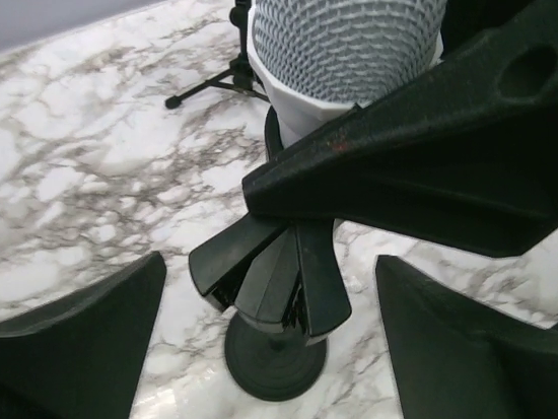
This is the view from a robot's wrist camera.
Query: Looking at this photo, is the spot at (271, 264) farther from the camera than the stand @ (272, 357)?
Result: No
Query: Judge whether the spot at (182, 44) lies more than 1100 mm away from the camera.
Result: No
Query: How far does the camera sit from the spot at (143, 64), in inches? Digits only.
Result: 23.3
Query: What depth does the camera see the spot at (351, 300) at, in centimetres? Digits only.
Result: 44.3
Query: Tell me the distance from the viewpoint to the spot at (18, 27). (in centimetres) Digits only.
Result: 58.6
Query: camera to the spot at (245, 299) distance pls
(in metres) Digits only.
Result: 0.122
